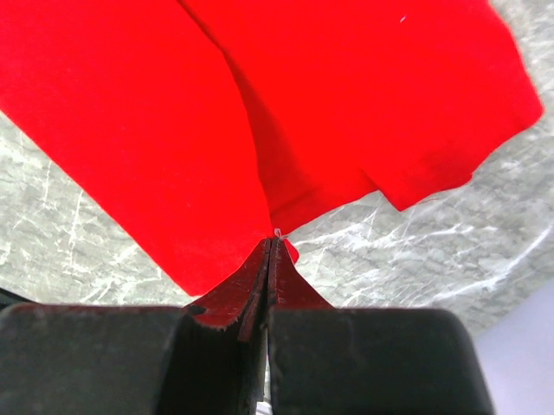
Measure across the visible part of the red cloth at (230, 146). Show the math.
Actual size ≈ 27.6 cm
Edges: (40, 146), (497, 146)
Size in the image = 497 − 40 = 457 px
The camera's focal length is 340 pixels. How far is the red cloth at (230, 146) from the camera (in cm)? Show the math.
Depth = focal length × actual size ÷ size in the image = 340 × 27.6 ÷ 457 = 20.5 cm
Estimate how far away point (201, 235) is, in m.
0.233
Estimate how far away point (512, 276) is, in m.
0.239
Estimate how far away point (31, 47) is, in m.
0.184
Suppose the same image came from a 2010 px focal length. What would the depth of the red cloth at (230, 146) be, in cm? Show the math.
Depth = focal length × actual size ÷ size in the image = 2010 × 27.6 ÷ 457 = 121.4 cm
